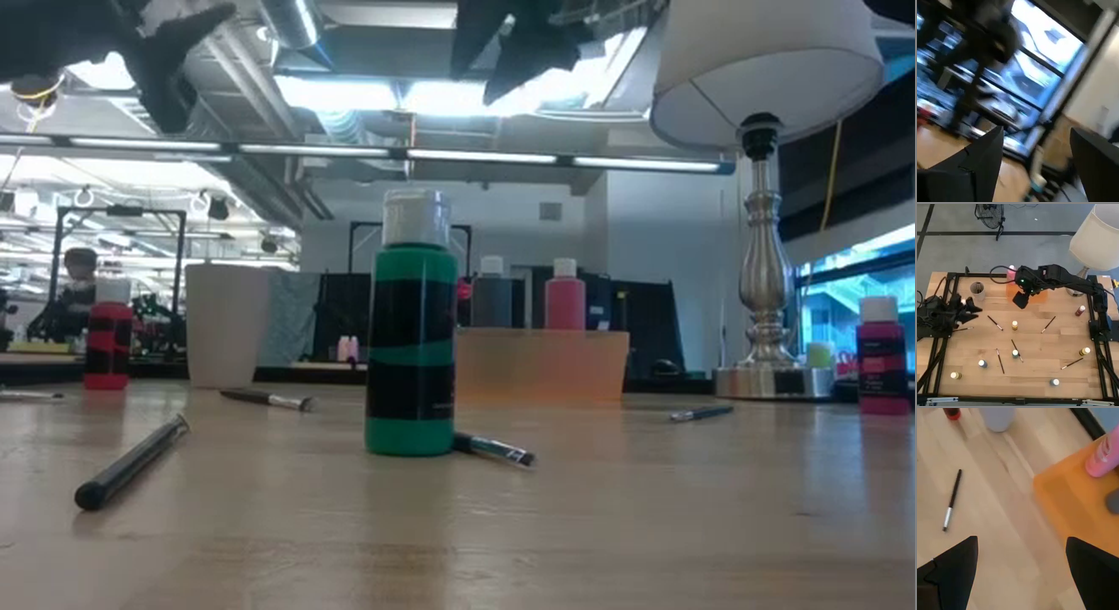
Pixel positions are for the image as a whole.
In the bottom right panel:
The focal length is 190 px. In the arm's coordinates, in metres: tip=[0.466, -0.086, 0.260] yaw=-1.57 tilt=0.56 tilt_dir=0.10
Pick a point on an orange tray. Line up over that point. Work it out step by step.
Orange tray: at (1066, 501)
Going straight down, the gripper lands at: (1020, 548)
Error right in the picture ≈ 0.093 m
Error up in the picture ≈ 0.093 m
Picture right, in the arm's axes = (cos(yaw), sin(yaw)) = (cos(-1.57), sin(-1.57)) = (0.001, -1.000)
Picture up, in the arm's axes = (-sin(yaw), cos(yaw)) = (1.000, 0.001)
Move = error right · picture right + error up · picture up = 0.093 · (0.001, -1.000) + 0.093 · (1.000, 0.001) = (0.093, -0.093) m
Target = tip + move = (0.466, -0.086) + (0.093, -0.093) = (0.559, -0.179) m
Length of the move = √(0.093² + (-0.093)²) = 0.132 m
Already lined up (within 0.02 m)? 0.132 ≥ 0.02, so no
